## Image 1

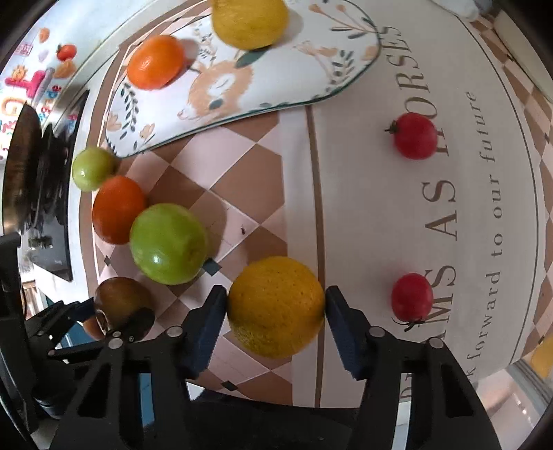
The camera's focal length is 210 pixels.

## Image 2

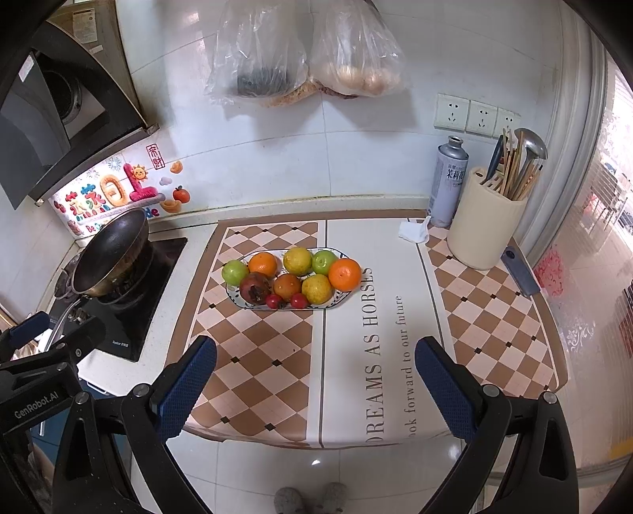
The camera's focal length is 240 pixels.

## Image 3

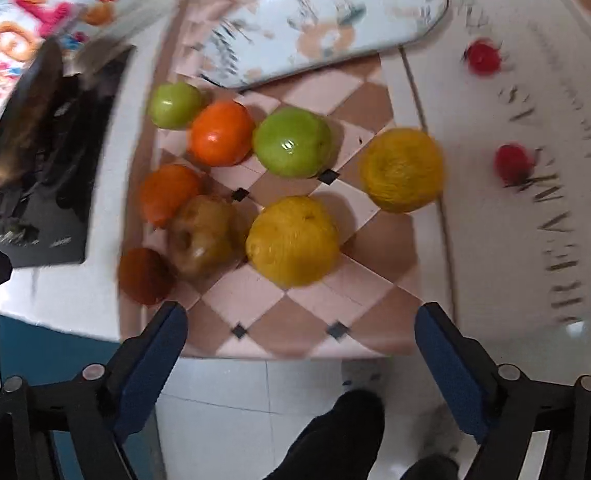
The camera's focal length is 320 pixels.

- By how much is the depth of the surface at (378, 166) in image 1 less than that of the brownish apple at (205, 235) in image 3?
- 10 centimeters
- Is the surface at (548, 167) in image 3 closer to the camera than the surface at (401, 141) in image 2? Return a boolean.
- true
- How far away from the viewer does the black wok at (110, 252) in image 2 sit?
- 57 centimeters
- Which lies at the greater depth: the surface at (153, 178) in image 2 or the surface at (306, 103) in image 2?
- the surface at (153, 178) in image 2
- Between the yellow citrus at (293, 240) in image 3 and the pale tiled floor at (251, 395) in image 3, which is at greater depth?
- the pale tiled floor
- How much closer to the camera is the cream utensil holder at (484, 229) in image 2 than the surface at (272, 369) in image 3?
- 63 centimeters
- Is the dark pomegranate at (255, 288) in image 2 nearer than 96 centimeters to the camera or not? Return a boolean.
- true
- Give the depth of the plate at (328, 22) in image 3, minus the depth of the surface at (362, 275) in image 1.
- 14 centimeters
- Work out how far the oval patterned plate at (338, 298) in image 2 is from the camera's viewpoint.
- 47 centimeters
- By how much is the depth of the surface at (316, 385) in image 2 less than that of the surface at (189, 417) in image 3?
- 76 centimeters
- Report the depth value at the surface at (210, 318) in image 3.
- 26 centimeters
